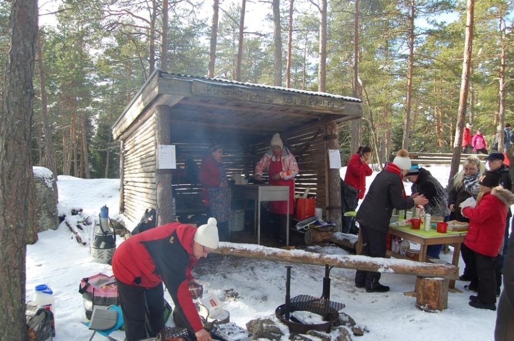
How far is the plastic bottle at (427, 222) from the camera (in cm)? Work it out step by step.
Edge pixels: (427, 213), (427, 231)
Physical size ≈ 24.0 cm
Size in pixels = 231 − 213 = 18 px
Focal length ≈ 330 px
Depth = focal length × physical size ÷ size in pixels = 330 × 24.0 ÷ 18 = 440.0 cm
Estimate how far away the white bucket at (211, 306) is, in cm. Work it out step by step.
Edge pixels: (207, 295), (217, 316)
Physical size ≈ 23.4 cm
Size in pixels = √((217 − 207)² + (316 − 295)²) = 23 px
Depth = focal length × physical size ÷ size in pixels = 330 × 23.4 ÷ 23 = 335.7 cm
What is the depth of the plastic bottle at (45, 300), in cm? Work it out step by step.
Edge pixels: (36, 285), (53, 313)
Physical size ≈ 35.7 cm
Size in pixels = √((53 − 36)² + (313 − 285)²) = 33 px
Depth = focal length × physical size ÷ size in pixels = 330 × 35.7 ÷ 33 = 357.0 cm
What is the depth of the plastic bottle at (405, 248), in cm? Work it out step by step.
Edge pixels: (405, 239), (404, 255)
Physical size ≈ 27.3 cm
Size in pixels = √((405 − 404)² + (255 − 239)²) = 16 px
Depth = focal length × physical size ÷ size in pixels = 330 × 27.3 ÷ 16 = 563.1 cm
